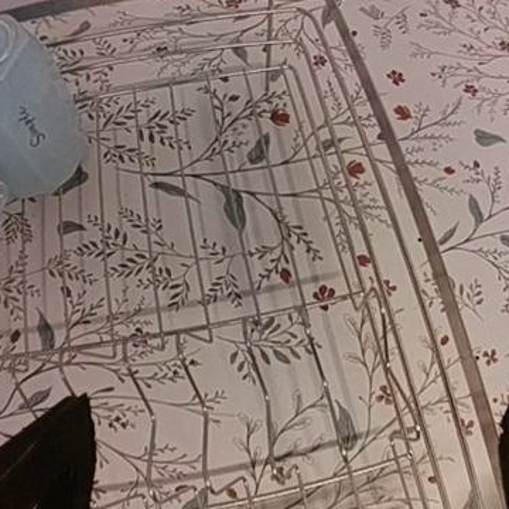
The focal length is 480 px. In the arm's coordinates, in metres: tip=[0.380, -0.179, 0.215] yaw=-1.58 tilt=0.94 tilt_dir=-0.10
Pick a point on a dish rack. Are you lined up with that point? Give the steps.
Dish rack: pixel (226, 280)
Where the gripper would land if lowered straight down: (258, 425)
Offset right in the picture ≈ -0.024 m
Offset up in the picture ≈ 0.097 m
Picture right, in the arm's axes = (cos(yaw), sin(yaw)) = (cos(-1.58), sin(-1.58)) = (-0.009, -1.000)
Picture up, in the arm's axes = (-sin(yaw), cos(yaw)) = (1.000, -0.009)
Move = offset right × picture right + offset up × picture up = -0.024 × (-0.009, -1.000) + 0.097 × (1.000, -0.009) = (0.097, 0.023) m
Target = tip + move = (0.380, -0.179) + (0.097, 0.023) = (0.477, -0.156) m
Distance to move = √(0.097² + 0.023²) = 0.100 m
Lined up (within 0.02 m)? 0.100 ≥ 0.02, so no
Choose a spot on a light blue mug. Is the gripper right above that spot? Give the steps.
Light blue mug: pixel (16, 139)
Where the gripper would land if lowered straight down: (258, 425)
Offset right in the picture ≈ -0.154 m
Offset up in the picture ≈ 0.145 m
Picture right, in the arm's axes = (cos(yaw), sin(yaw)) = (cos(-1.58), sin(-1.58)) = (-0.009, -1.000)
Picture up, in the arm's axes = (-sin(yaw), cos(yaw)) = (1.000, -0.009)
Move = offset right × picture right + offset up × picture up = -0.154 × (-0.009, -1.000) + 0.145 × (1.000, -0.009) = (0.146, 0.153) m
Target = tip + move = (0.380, -0.179) + (0.146, 0.153) = (0.526, -0.026) m
Distance to move = √(0.146² + 0.153²) = 0.211 m
Lined up (within 0.02 m)? 0.211 ≥ 0.02, so no
